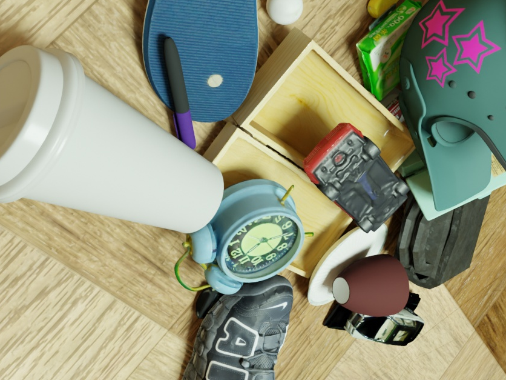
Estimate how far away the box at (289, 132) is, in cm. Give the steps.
Endpoints: (404, 126), (288, 269)
Actual span: about 22.8 cm
Span in the image = sqrt((404 - 288)^2 + (269 - 126)^2) = 184 px
Focal length: about 560 px
Depth = focal length * actual span / span in the image = 560 * 22.8 / 184 = 69.4 cm
